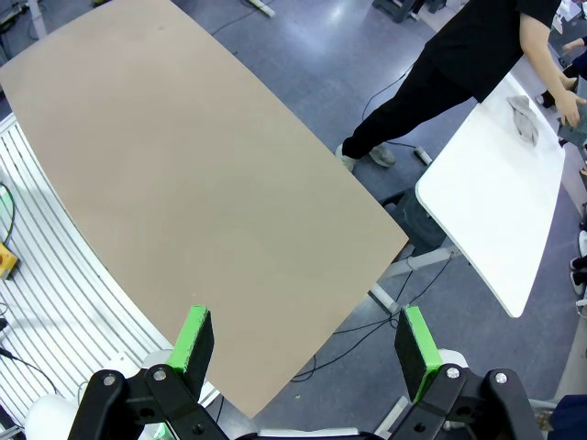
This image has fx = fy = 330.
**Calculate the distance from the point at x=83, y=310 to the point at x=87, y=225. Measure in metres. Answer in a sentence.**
The distance of the point at x=83, y=310 from the point at x=87, y=225 is about 0.2 m.

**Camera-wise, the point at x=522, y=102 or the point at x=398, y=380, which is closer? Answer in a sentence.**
When the point at x=522, y=102 and the point at x=398, y=380 are compared by distance to the camera, the closer is the point at x=522, y=102.

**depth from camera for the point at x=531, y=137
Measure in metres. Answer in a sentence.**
The distance from the camera to the point at x=531, y=137 is 1.2 m.

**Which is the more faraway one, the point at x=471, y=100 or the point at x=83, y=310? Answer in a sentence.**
For the point at x=471, y=100 versus the point at x=83, y=310, the deeper object is the point at x=471, y=100.

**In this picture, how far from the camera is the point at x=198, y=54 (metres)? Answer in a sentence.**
Relative to the camera, the point at x=198, y=54 sits at a depth of 0.8 m.

